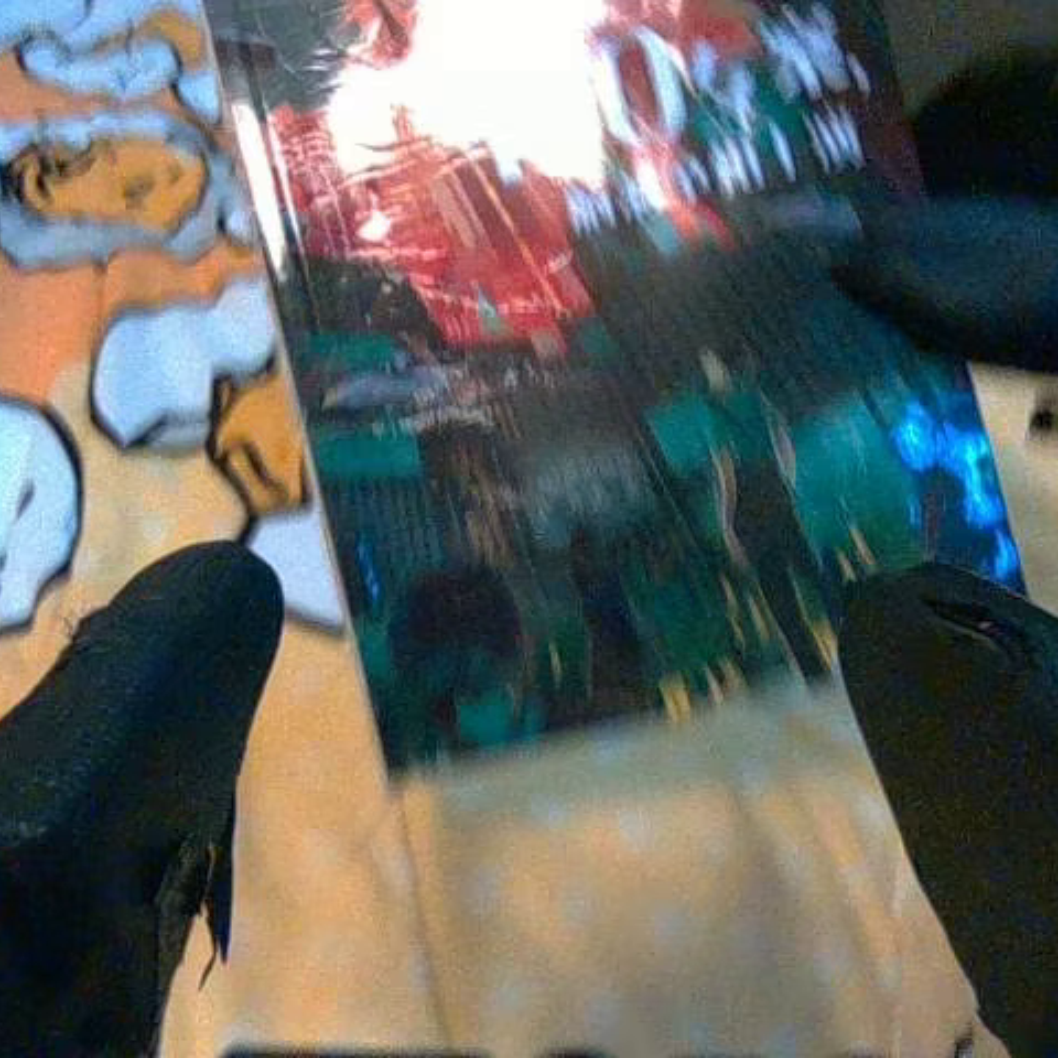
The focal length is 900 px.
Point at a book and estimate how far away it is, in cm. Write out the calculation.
Position in the image: (618, 441)
Endpoints: (300, 397), (827, 270)
Size in pixels = √((827 - 300)² + (397 - 270)²) = 542 px
True size ≈ 11.3 cm
Depth = focal length × true size / size in pixels = 900 × 11.3 / 542 = 18.8 cm
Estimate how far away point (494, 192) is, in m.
0.191
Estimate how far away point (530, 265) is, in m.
0.190
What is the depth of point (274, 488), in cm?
34.4
